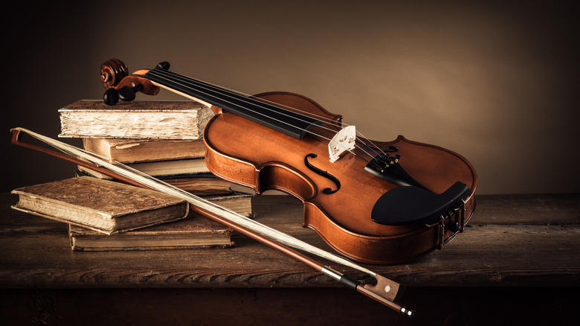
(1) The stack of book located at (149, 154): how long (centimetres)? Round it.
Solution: I'd guess 33 cm.
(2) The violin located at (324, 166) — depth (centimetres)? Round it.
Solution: Close to 100 cm.
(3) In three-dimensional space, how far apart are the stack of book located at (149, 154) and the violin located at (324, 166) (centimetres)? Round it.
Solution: 27 cm
